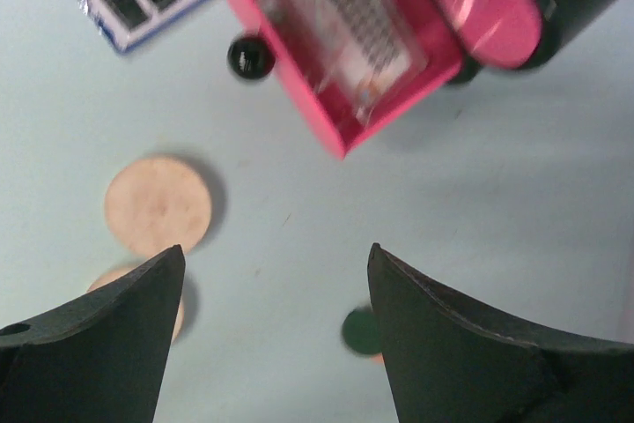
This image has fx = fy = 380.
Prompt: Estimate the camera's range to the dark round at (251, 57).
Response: It's roughly 23.5 centimetres from the lens.

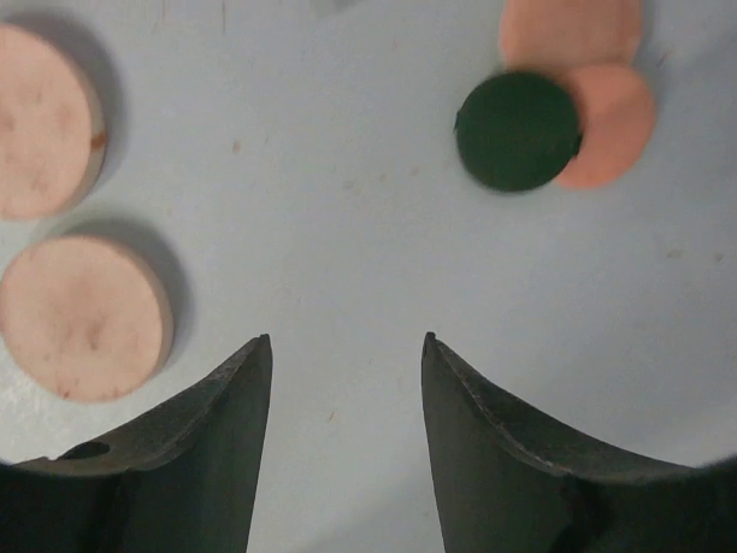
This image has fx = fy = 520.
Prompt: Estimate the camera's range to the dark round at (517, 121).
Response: It's roughly 22.0 centimetres from the lens.

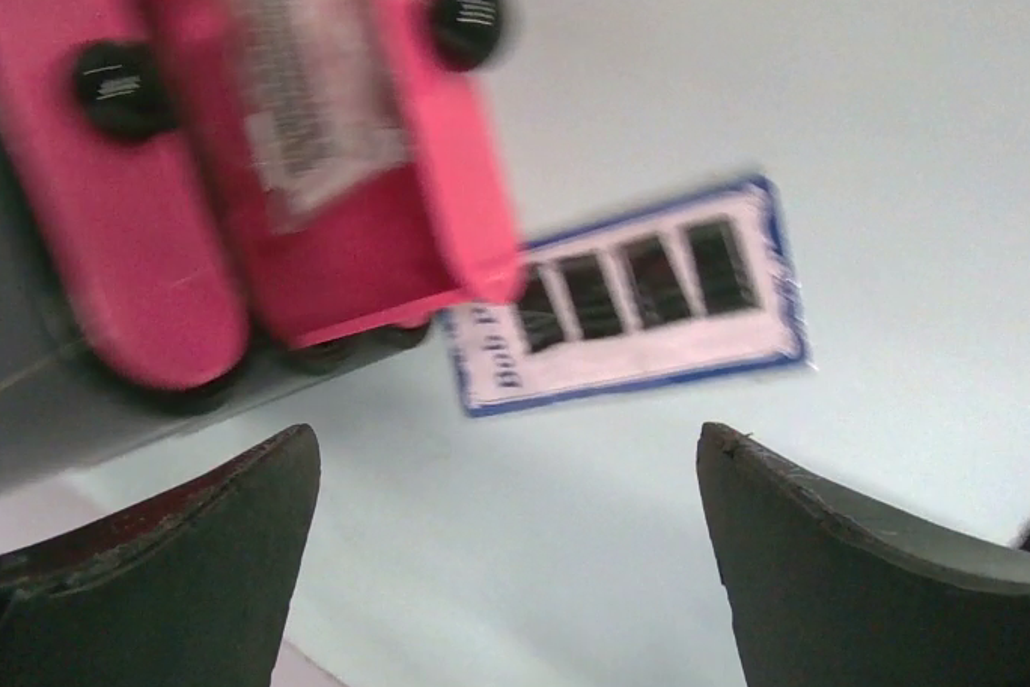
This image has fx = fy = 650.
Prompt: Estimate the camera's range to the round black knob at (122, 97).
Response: It's roughly 18.8 centimetres from the lens.

